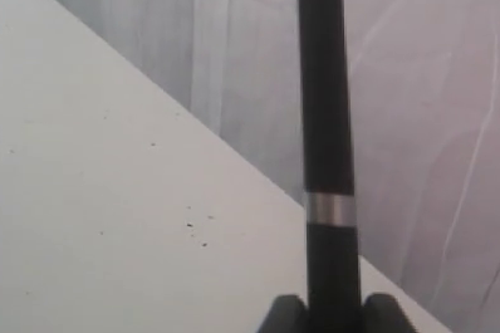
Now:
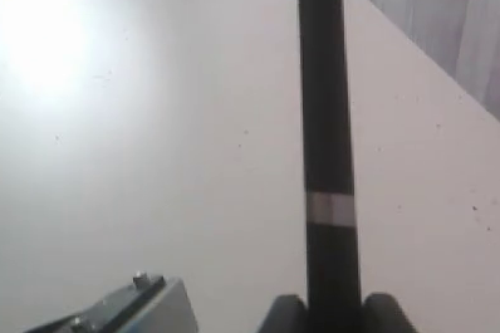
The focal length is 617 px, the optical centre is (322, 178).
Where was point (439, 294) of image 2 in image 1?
[146, 322]
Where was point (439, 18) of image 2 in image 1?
[167, 41]
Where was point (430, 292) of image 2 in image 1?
[136, 320]
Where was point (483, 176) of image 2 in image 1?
[202, 190]
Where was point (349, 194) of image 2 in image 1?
moved
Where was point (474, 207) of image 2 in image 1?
[191, 223]
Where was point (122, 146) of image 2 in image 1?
out of view
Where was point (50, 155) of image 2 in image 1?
out of view
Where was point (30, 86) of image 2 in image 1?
out of view
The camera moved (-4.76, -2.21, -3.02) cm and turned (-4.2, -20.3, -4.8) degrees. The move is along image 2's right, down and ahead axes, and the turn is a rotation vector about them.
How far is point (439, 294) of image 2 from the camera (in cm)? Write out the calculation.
Match in image 1: (146, 322)
Lens distortion: small
Without the rotation = (146, 322) rotated by (4.2, 20.3, 4.8) degrees = (361, 265)
Disparity in x = 361 - 439 = -78 px
Pixels from centre = 361 - 322 = 39 px
Depth = (focal length * move right - pixels from centre * move ahead) / disparity = (617 * (-4.76) - 39 * (-3.02)) / (-78) = (-2936.92 - (-117.78)) / (-78) = -2819.14 / (-78) = 36.1 cm
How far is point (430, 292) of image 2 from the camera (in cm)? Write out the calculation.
Match in image 1: (136, 320)
Lens distortion: small
Without the rotation = (136, 320) rotated by (4.2, 20.3, 4.8) degrees = (352, 261)
Disparity in x = 352 - 430 = -78 px
Pixels from centre = 352 - 322 = 30 px
Depth = (focal length * move right - pixels from centre * move ahead) / disparity = (617 * (-4.76) - 30 * (-3.02)) / (-78) = (-2936.92 - (-90.6)) / (-78) = -2846.32 / (-78) = 36.5 cm
